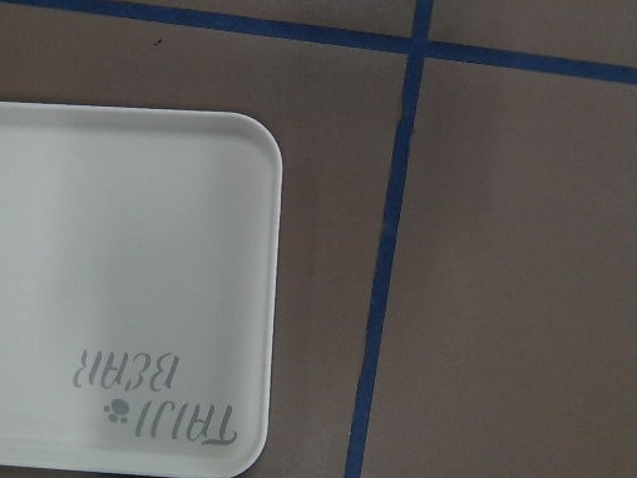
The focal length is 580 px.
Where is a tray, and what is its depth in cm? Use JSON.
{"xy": [80, 254], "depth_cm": 36.3}
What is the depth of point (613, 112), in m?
0.352
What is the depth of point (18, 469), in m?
0.369
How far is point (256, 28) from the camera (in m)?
0.357
